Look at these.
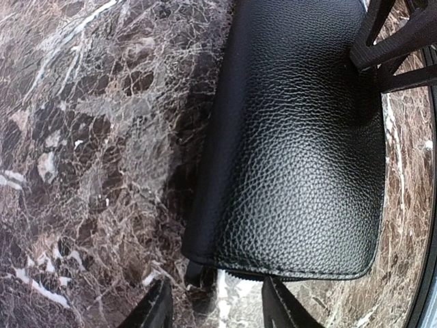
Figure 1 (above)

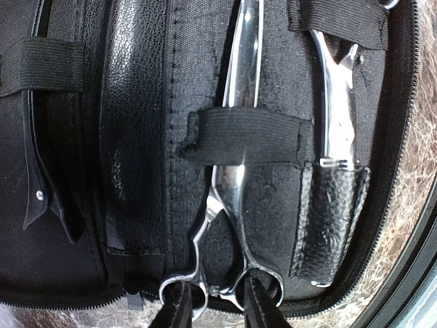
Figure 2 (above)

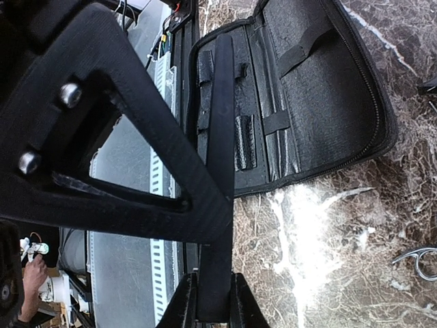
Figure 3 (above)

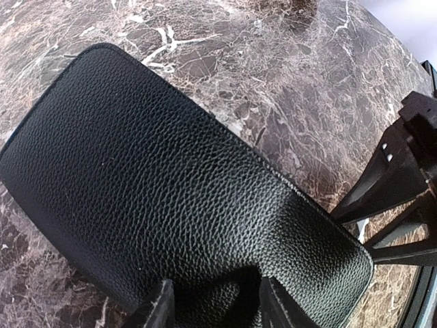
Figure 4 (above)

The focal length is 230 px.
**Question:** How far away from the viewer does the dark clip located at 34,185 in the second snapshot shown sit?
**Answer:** around 64 mm

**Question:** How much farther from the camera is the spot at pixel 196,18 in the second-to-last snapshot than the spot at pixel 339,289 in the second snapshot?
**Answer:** 277 mm

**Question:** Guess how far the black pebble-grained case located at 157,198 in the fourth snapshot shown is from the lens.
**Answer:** around 100 mm

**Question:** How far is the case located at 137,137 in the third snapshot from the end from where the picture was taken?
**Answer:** around 80 mm

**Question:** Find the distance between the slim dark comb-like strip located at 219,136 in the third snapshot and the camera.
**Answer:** around 98 mm

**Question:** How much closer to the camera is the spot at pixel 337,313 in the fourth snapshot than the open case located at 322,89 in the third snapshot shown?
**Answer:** 63 mm

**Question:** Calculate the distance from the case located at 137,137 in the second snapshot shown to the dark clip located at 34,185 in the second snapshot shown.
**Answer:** around 42 mm

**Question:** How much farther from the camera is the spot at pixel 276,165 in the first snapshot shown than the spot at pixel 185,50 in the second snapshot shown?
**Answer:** 27 mm

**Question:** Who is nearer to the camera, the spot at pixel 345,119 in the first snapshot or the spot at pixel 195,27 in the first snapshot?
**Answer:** the spot at pixel 345,119 in the first snapshot

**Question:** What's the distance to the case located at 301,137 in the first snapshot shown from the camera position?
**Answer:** around 102 mm

